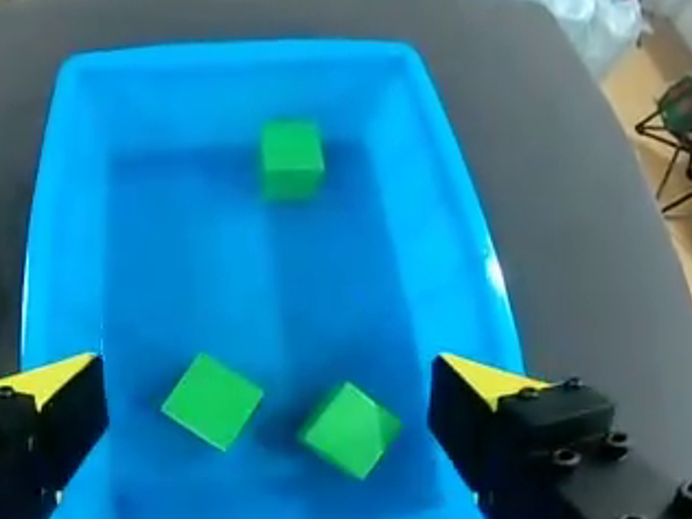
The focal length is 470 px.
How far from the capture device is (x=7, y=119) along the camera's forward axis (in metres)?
0.223

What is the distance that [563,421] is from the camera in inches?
2.90

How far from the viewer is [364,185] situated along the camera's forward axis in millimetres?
251

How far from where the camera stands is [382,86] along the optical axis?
222mm

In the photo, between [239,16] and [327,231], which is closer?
[327,231]

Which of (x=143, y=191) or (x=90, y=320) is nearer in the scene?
(x=90, y=320)

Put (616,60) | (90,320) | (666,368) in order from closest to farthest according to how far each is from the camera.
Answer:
(90,320) < (666,368) < (616,60)

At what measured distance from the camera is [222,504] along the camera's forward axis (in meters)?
0.180

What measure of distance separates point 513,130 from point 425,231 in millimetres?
143

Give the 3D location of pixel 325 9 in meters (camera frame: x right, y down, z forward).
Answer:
(-0.012, -0.185, 0.309)

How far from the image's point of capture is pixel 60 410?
79 mm

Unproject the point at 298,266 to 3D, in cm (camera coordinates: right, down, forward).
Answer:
(-2.3, 0.3, 22.7)

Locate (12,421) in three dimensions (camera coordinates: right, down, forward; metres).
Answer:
(-0.054, 0.030, 0.060)

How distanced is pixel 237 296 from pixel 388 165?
0.103 metres

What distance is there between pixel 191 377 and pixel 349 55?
0.156m

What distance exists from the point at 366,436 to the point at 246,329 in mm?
77

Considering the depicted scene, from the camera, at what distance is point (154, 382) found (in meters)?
0.192

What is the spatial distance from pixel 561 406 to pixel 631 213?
28.6 cm

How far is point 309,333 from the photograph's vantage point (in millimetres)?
216

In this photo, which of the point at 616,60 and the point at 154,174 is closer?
the point at 154,174

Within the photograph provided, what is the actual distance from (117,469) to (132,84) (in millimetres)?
176

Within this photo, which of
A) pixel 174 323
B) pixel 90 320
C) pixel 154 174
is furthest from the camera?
pixel 154 174

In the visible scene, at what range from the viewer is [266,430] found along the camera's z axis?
19.6 centimetres
